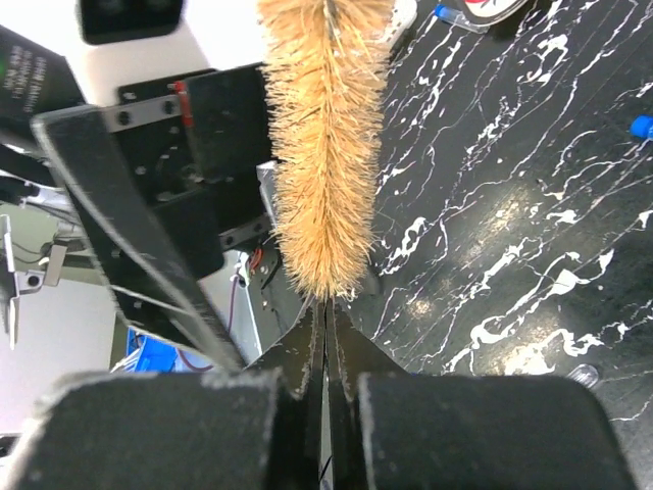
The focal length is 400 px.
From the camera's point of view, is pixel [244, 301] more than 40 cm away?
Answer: Yep
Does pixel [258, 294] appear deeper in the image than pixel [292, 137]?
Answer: Yep
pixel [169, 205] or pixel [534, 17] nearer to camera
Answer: pixel [169, 205]
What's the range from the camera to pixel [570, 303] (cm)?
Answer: 27.2
